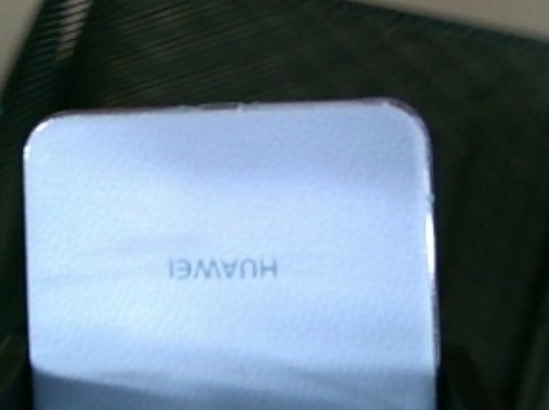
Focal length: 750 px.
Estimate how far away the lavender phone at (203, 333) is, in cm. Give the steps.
Real size ≈ 7.2 cm
Edge pixels: (30, 340), (438, 325)
Size in pixels = sqrt((438 - 30)^2 + (340 - 325)^2) = 408 px
Depth = focal length * real size / size in pixels = 750 * 7.2 / 408 = 13.2 cm
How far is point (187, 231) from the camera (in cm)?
13.2
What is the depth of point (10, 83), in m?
0.229
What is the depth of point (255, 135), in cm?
13.5
